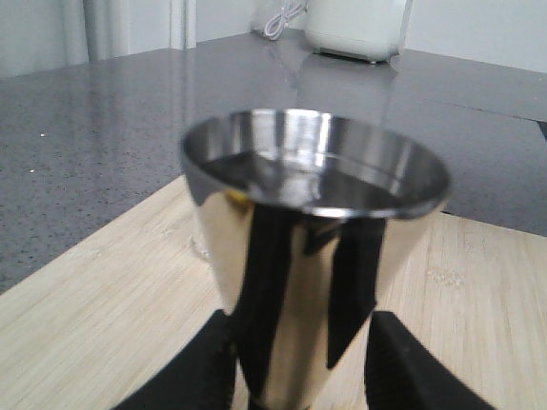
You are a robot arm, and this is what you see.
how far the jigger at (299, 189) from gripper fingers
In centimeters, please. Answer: 4.1 centimeters.
